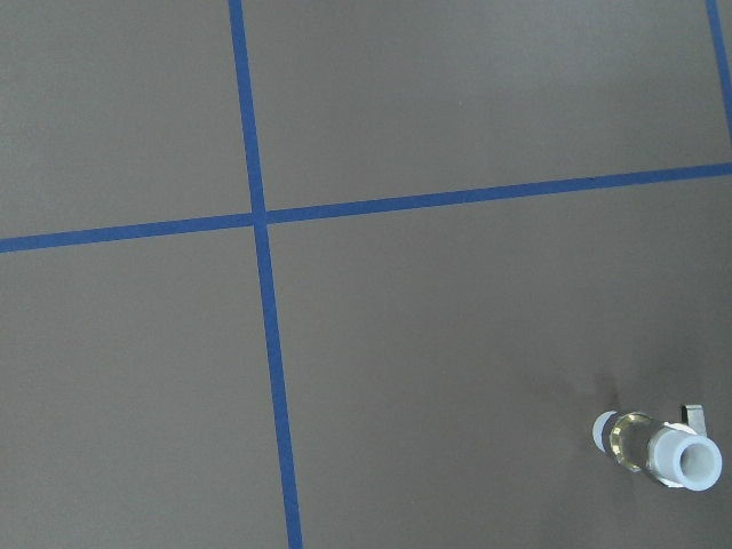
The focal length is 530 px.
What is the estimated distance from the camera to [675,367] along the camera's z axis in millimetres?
434

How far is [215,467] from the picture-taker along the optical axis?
391 millimetres

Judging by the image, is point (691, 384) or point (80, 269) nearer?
point (80, 269)

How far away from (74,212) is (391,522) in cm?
33.2

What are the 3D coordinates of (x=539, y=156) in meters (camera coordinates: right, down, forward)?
(0.142, -0.099, 0.436)

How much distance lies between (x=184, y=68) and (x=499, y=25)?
25.7 centimetres

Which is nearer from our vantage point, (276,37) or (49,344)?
(49,344)

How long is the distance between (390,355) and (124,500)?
22.0 cm

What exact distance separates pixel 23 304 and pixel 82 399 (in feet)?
0.27

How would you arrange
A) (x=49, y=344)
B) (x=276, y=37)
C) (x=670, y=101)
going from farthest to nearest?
1. (x=670, y=101)
2. (x=276, y=37)
3. (x=49, y=344)

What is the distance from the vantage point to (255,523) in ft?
1.28

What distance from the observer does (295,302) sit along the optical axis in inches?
15.97

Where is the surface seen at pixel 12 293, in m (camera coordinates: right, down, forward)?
(-0.258, 0.012, 0.386)

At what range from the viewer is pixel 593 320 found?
1.409 feet

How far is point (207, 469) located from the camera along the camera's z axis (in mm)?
390

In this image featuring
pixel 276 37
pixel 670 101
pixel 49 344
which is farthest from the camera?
pixel 670 101

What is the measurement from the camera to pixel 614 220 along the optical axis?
438 millimetres

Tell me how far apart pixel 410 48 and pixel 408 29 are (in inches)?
0.65

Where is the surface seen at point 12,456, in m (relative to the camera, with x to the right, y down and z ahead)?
(-0.253, 0.129, 0.378)

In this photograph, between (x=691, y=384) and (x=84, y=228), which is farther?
(x=691, y=384)

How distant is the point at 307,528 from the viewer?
394mm

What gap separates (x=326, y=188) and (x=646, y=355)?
0.959ft

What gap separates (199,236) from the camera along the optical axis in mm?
402
